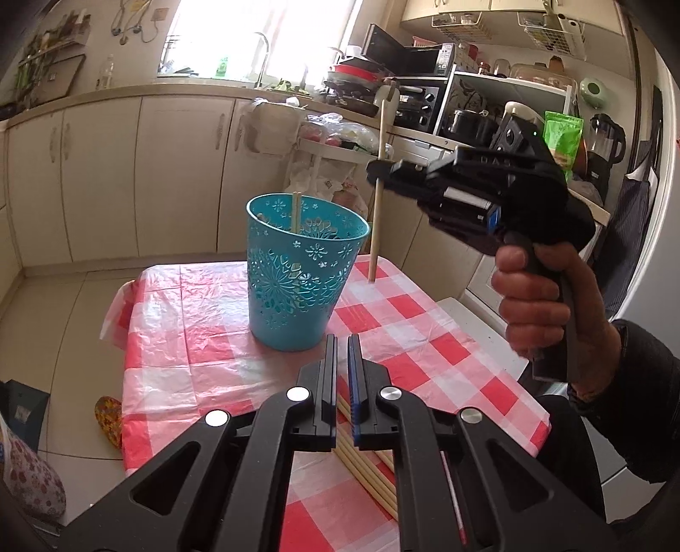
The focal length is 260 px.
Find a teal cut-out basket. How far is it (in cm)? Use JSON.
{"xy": [303, 276], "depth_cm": 23.8}
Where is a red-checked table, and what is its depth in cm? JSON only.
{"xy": [425, 336], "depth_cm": 39.3}
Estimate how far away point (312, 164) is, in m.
0.819
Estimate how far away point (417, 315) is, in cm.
43.6
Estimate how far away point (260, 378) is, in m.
0.259
